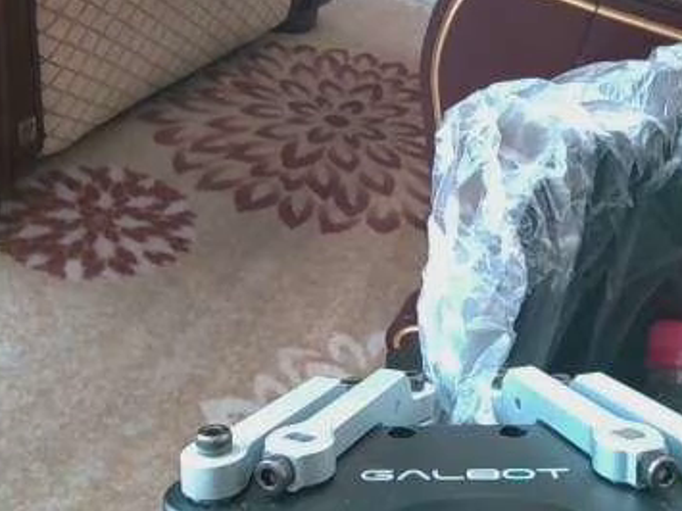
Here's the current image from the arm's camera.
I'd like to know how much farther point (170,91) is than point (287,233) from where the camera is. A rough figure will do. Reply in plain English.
How much farther point (170,91) is than point (287,233) from the camera: 227 mm.

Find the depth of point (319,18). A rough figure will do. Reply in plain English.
The distance between the lens and point (319,18) is 1503 mm.

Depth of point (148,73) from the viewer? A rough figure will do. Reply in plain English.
The distance from the camera to point (148,73) is 1009 mm.

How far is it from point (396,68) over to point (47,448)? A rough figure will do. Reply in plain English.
The distance from point (396,68) to point (47,448) is 941 mm.

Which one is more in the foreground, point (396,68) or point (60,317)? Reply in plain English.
Of point (396,68) and point (60,317), the lower depth value goes to point (60,317).

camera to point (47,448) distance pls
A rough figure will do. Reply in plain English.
Judging by eye, point (47,448) is 649 mm from the camera.

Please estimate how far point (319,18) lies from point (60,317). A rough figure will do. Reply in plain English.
Measured point to point, point (319,18) and point (60,317) are 943 mm apart.

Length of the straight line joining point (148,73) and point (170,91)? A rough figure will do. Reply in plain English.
From point (148,73) to point (170,91) it is 147 mm.

